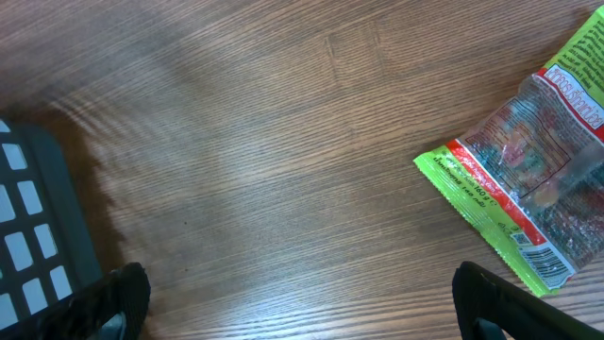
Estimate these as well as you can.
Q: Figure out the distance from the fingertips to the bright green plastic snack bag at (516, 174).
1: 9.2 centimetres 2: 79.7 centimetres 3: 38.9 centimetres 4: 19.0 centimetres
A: 4: 19.0 centimetres
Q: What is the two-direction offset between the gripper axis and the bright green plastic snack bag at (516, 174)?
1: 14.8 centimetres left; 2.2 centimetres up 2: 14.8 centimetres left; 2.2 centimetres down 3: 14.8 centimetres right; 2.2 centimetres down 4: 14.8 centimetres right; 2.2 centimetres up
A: 3: 14.8 centimetres right; 2.2 centimetres down
